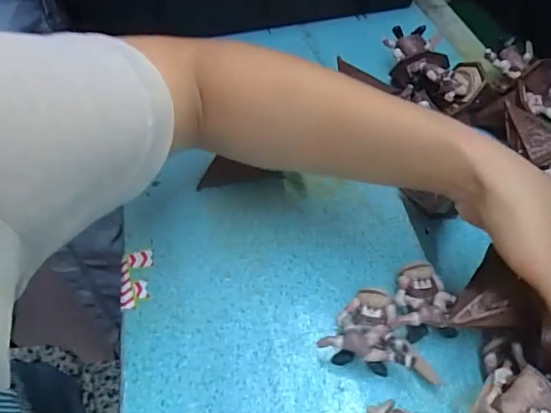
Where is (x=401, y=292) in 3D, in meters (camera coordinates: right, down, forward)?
(0.092, 0.062, 0.353)

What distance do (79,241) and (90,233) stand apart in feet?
0.10

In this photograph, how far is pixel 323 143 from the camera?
0.33 metres

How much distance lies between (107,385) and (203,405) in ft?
0.77

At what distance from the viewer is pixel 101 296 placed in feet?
3.08

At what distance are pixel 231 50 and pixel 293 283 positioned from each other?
18.2 cm

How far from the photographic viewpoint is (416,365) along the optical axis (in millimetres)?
327

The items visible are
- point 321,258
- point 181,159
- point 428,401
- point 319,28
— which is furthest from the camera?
point 319,28

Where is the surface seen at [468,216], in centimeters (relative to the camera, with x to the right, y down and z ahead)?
(12.4, 0.6, 30.6)

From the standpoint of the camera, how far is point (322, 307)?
1.249ft

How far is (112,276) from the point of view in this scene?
0.92 meters

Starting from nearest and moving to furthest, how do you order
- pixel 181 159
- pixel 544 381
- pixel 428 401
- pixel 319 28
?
pixel 544 381 < pixel 428 401 < pixel 181 159 < pixel 319 28

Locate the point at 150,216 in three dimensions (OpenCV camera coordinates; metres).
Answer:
(-0.109, 0.007, 0.454)

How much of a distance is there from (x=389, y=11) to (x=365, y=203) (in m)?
0.35

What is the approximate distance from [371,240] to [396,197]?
0.05 m

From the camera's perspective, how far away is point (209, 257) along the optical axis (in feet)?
1.36

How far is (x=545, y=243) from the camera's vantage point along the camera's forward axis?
0.25 meters

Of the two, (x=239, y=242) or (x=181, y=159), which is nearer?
(x=239, y=242)

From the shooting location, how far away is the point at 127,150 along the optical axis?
280 millimetres

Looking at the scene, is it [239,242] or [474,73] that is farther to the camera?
[474,73]

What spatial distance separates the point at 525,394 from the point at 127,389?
0.842 feet

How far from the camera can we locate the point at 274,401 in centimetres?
33.9

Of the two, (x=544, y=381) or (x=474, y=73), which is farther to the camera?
(x=474, y=73)
